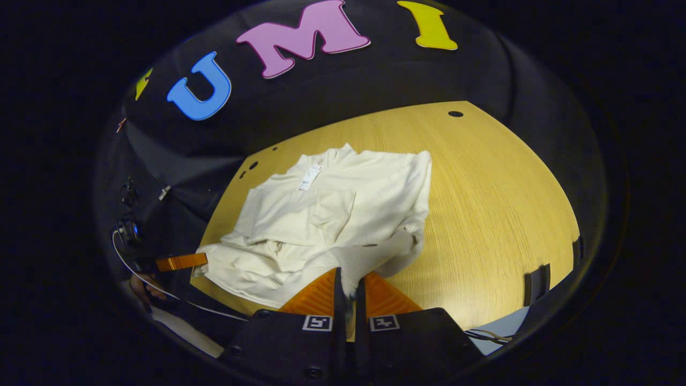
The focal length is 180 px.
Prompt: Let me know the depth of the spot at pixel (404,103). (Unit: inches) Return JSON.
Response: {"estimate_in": 21}

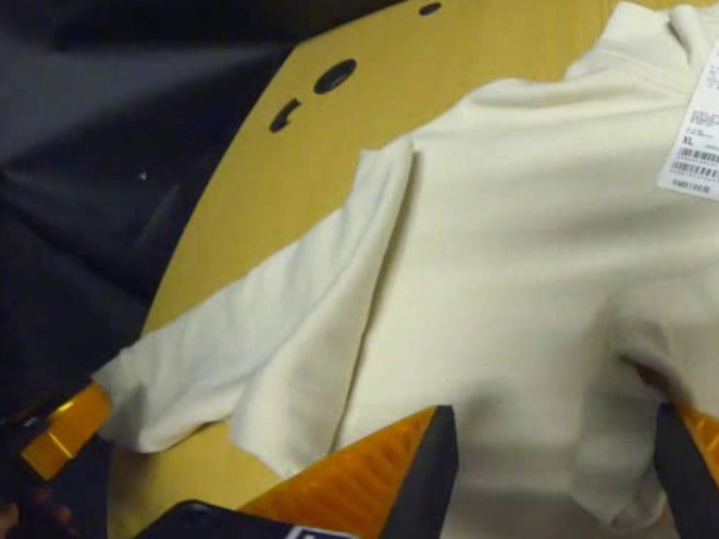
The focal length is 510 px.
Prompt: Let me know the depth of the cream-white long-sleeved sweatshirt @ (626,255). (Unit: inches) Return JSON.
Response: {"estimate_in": 8}

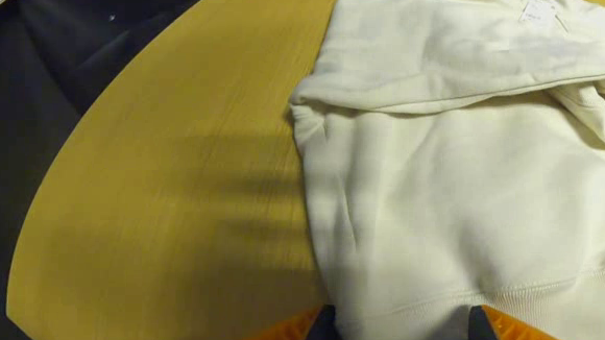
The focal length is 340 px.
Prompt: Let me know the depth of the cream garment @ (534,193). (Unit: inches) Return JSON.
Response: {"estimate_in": 6}

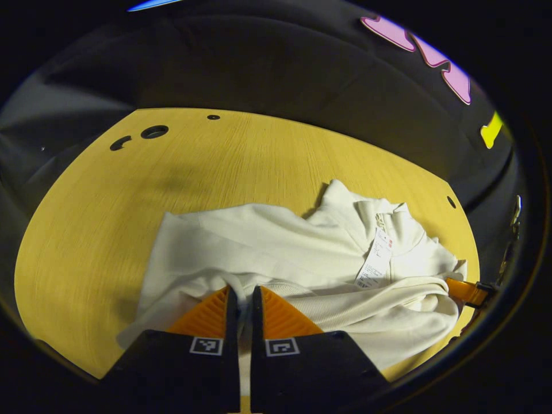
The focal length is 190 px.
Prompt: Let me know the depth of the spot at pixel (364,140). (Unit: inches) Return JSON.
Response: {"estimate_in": 16}

